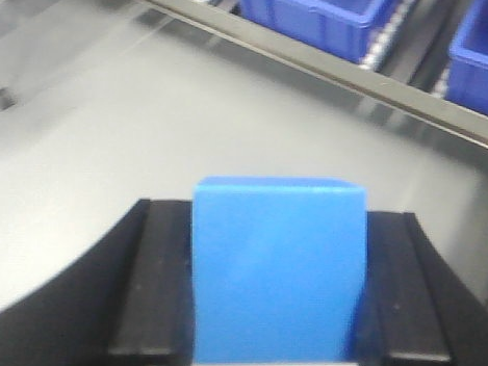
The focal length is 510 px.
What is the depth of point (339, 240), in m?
0.110
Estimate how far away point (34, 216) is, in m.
1.183
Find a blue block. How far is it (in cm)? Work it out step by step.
Position in the image: (278, 243)
Opposite edges: (193, 270), (364, 270)
Span in pixels = 364 − 193 = 171 px
Physical span ≈ 3.7 cm
Depth = focal length × physical span ÷ span in pixels = 510 × 3.7 ÷ 171 = 11.0 cm
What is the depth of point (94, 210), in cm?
119.5
